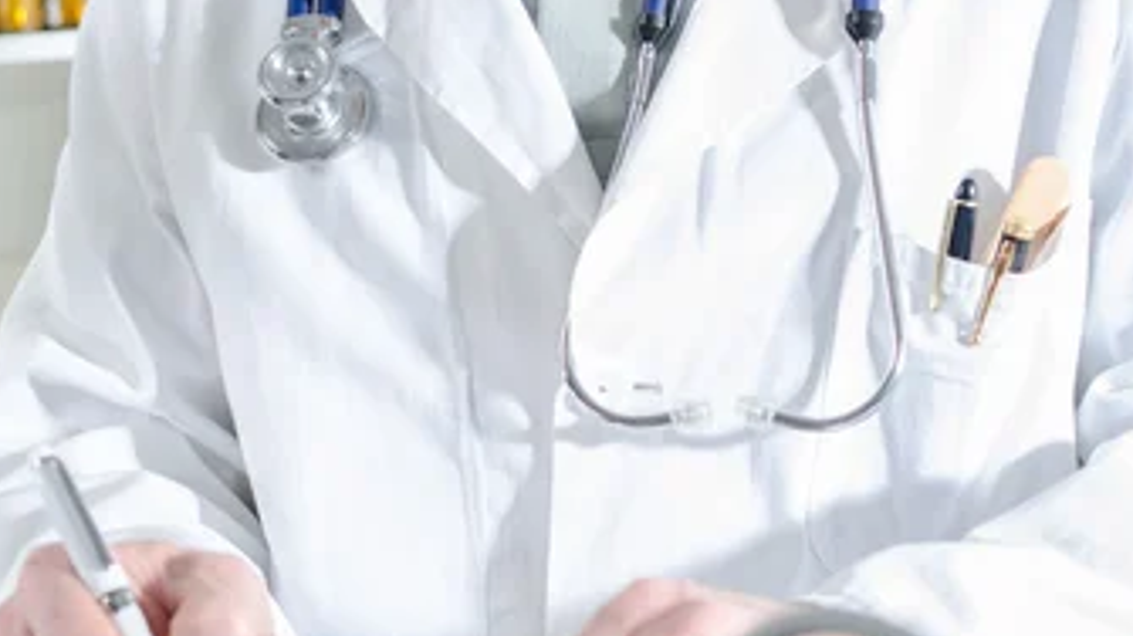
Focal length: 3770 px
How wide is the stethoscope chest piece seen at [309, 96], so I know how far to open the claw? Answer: Side to side, the width of the stethoscope chest piece seen at [309, 96] is about 0.04 m.
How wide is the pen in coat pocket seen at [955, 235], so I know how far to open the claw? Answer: Side to side, the width of the pen in coat pocket seen at [955, 235] is about 0.01 m.
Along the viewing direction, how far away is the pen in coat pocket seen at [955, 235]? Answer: Along the camera's viewing axis, the pen in coat pocket seen at [955, 235] is 1.39 m out.
